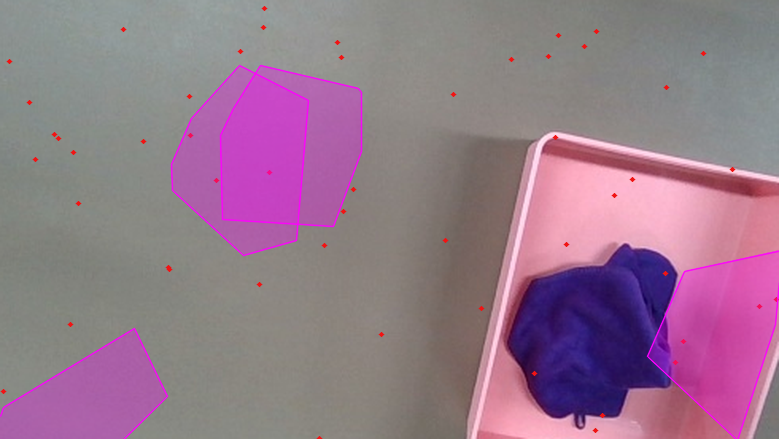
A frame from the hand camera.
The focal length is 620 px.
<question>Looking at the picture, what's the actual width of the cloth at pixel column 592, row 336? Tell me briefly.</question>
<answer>Approximately 14.8 centimetres.</answer>
